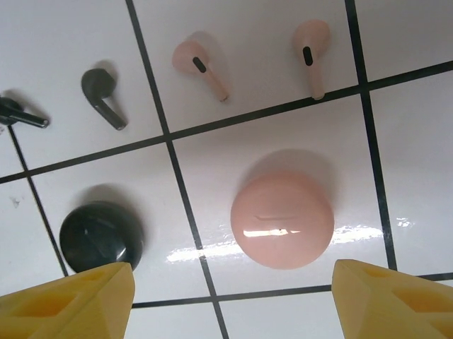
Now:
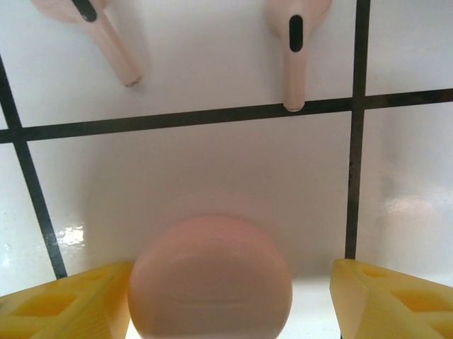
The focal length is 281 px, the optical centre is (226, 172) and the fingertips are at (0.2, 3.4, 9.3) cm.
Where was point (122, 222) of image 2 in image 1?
[226, 185]
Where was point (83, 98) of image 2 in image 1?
[200, 112]
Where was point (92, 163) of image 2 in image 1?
[207, 148]
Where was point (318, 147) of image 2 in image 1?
[340, 120]
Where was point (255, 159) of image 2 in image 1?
[300, 133]
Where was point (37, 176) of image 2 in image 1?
[178, 162]
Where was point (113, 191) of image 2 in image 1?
[219, 164]
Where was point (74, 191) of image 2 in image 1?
[198, 168]
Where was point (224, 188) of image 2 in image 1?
[284, 154]
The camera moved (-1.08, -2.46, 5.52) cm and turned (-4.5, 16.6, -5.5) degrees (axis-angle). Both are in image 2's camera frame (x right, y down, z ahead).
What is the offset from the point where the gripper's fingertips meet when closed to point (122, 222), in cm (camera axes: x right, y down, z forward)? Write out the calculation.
Same point in image 1: (226, 185)
Lens distortion: small
Corrected for the turn = (226, 185) rotated by (4.5, -16.6, 5.5) degrees = (142, 159)
Disparity in y = 159 - 222 = -63 px
Pixels from centre = 159 - 172 = -13 px
Depth = (focal length · move down - pixels from centre · move ahead) / disparity = (281 · (-2.46) - (-13) · 5.52) / (-63) = (-691.26 - (-71.76)) / (-63) = -619.5 / (-63) = 9.8 cm
Right of the camera = (x - centre x) · depth / focal length = (122 - 226) · 9.8 / 281 = -3.6 cm
Down from the camera = (y - centre y) · depth / focal length = (222 - 172) · 9.8 / 281 = 1.7 cm
From the fingertips = (right, down, depth) - fingertips = (-3.6, 1.7, 9.8) - (0.2, 3.4, 9.3) = (-3.8, -1.7, 0.5) cm
If I closed now, would that point be between the fingertips? maybe
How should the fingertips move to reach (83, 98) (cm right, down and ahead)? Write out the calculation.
Same point in image 1: (200, 112)
Lens distortion: small
Corrected for the turn = (200, 112) rotated by (4.5, -16.6, 5.5) degrees = (119, 77)
Disparity in x = 119 - 83 = 36 px
Pixels from centre = 119 - 226 = -107 px
Depth = (focal length · move right - pixels from centre · move ahead) / disparity = (281 · (-1.08) - (-107) · 5.52) / 36 = (-303.48 - (-590.64)) / 36 = 287.16 / 36 = 8.0 cm
Right of the camera = (x - centre x) · depth / focal length = (83 - 226) · 8.0 / 281 = -4.1 cm
Down from the camera = (y - centre y) · depth / focal length = (98 - 172) · 8.0 / 281 = -2.1 cm
From the fingertips = (right, down, depth) - fingertips = (-4.1, -2.1, 8.0) - (0.2, 3.4, 9.3) = (-4.3, -5.5, -1.3) cm
If I closed now, would that point be between the fingertips? no
